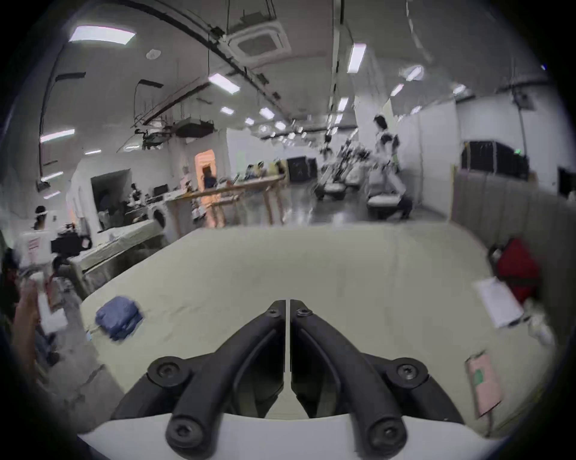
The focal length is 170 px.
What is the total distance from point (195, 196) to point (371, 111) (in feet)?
18.816

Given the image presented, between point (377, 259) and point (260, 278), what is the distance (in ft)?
1.524

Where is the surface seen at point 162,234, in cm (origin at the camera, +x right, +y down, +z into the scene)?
(-159.4, 4.7, 178.0)

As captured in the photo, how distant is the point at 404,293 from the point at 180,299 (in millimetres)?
757

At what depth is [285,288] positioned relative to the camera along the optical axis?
54.8 cm

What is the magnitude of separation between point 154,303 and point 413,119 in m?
4.131

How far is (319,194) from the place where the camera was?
374.6 cm

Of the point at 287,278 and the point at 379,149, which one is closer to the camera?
the point at 287,278

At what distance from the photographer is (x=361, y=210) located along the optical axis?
290.1 centimetres

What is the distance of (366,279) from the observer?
0.523 m

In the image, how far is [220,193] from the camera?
6.548ft

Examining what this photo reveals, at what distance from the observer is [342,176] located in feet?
15.261

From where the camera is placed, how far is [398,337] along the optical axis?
0.292 meters

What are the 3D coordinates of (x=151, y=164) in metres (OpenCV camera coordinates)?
(-6.005, -2.888, 5.560)

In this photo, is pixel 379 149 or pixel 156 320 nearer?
pixel 156 320

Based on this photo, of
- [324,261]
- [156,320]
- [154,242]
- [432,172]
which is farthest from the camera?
[432,172]

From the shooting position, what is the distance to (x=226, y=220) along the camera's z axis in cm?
350.3

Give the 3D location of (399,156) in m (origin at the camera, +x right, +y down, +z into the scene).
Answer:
(2.386, -1.581, 2.916)

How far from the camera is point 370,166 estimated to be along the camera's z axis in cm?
330.3

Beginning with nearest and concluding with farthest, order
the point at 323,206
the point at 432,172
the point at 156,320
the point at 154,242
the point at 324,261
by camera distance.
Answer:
the point at 156,320 < the point at 324,261 < the point at 154,242 < the point at 432,172 < the point at 323,206

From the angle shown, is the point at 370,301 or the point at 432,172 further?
the point at 432,172

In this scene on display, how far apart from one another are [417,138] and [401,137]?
0.632m

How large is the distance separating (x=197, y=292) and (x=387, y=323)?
63.0cm
